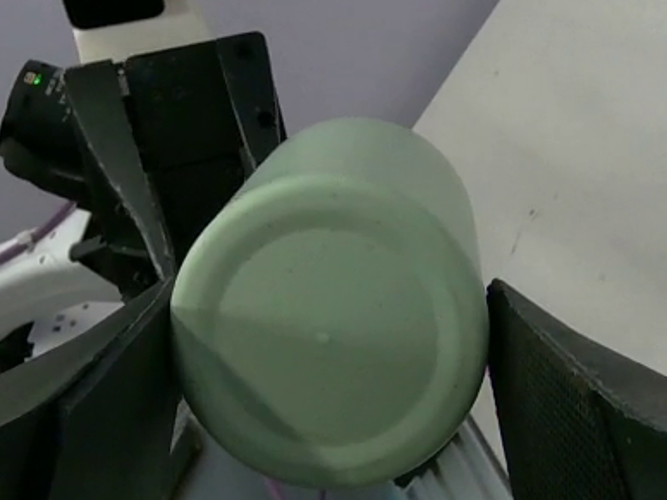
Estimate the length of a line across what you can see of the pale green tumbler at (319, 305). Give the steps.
Physical size ~ 5.5 cm
Opposite edges: (173, 326), (482, 283)
Size in pixels = sqrt((482 - 173)**2 + (326 - 283)**2) = 312 px
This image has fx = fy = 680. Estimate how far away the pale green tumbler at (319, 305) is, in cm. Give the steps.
Depth = focal length * physical size / size in pixels = 680 * 5.5 / 312 = 12.0 cm
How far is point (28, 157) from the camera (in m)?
0.34
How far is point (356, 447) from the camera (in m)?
0.12
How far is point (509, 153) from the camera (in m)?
0.62
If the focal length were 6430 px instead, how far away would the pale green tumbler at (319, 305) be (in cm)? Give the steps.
Depth = focal length * physical size / size in pixels = 6430 * 5.5 / 312 = 113.3 cm
